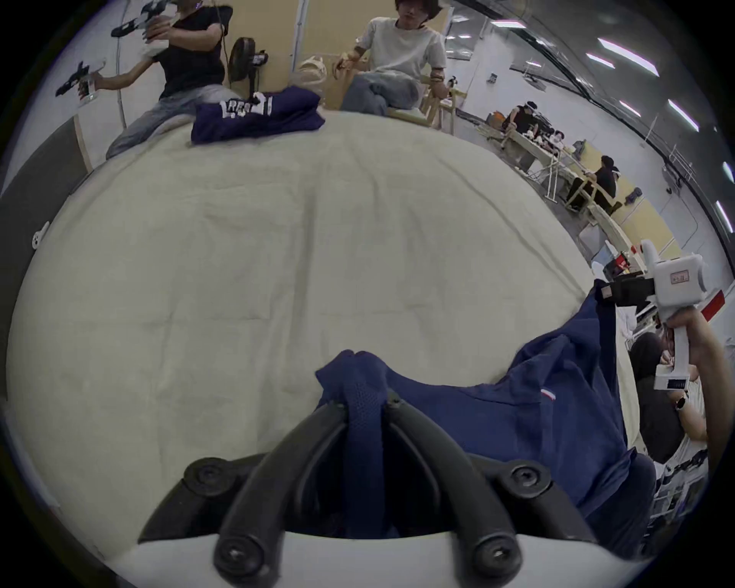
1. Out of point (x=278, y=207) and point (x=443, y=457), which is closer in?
Point (x=443, y=457)
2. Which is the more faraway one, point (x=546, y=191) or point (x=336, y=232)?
Point (x=546, y=191)
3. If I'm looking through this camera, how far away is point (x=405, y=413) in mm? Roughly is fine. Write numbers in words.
Eighty-three millimetres
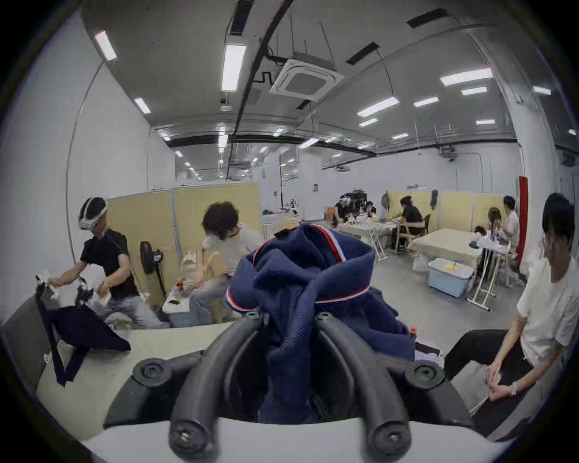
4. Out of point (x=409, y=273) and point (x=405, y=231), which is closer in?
Point (x=409, y=273)
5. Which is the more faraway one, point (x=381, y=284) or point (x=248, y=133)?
Point (x=248, y=133)
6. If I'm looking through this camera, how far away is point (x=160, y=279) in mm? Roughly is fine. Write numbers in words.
One thousand four hundred eighty-eight millimetres
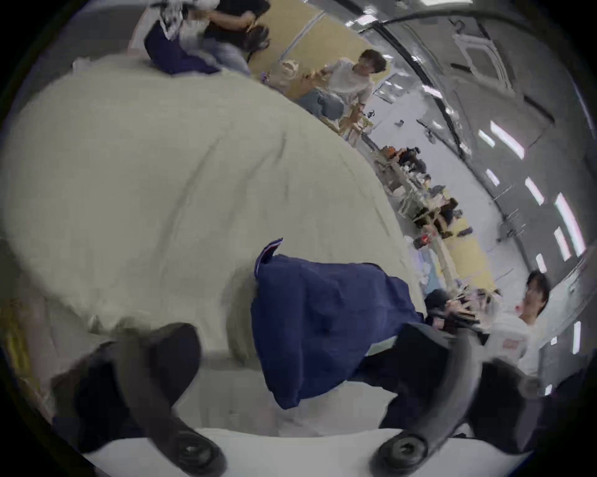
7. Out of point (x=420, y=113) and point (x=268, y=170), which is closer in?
Point (x=268, y=170)
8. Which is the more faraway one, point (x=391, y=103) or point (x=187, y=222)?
Point (x=391, y=103)
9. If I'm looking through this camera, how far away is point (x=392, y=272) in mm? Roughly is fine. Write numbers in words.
Five hundred five millimetres
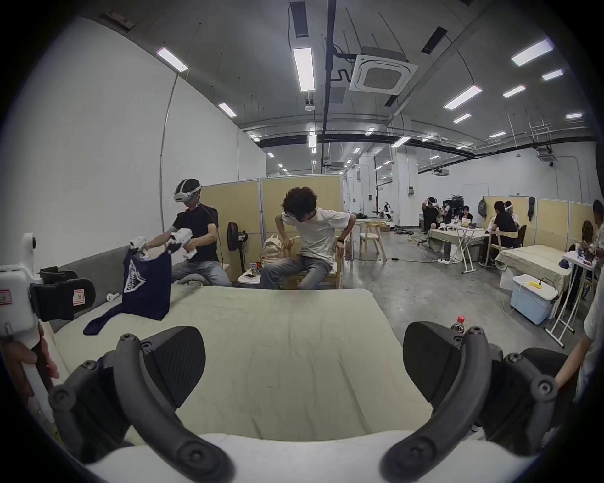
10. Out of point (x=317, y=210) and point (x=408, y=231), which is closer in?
Point (x=317, y=210)
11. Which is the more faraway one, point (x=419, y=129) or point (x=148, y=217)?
Point (x=419, y=129)
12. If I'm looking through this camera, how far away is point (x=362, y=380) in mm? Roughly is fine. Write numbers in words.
Four hundred fifty millimetres
